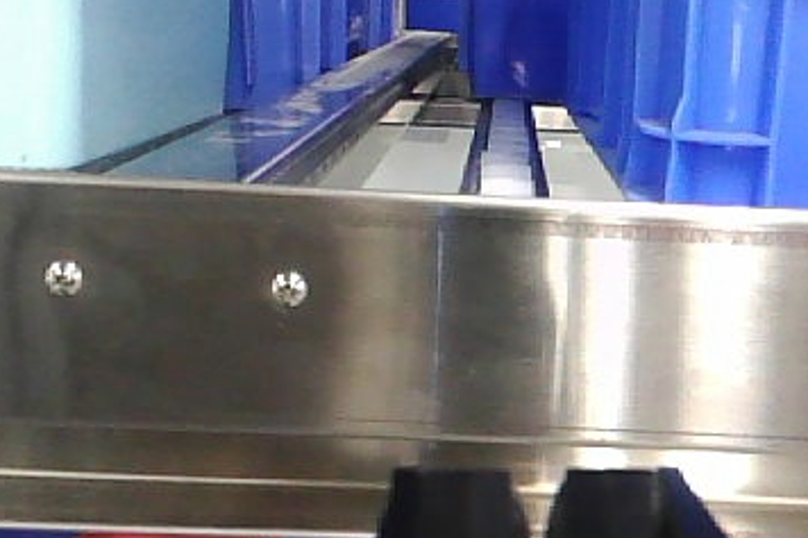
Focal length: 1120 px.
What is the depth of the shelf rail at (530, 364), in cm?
29.9
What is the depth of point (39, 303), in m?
0.290
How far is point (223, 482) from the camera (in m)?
0.302
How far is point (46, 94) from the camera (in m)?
0.392
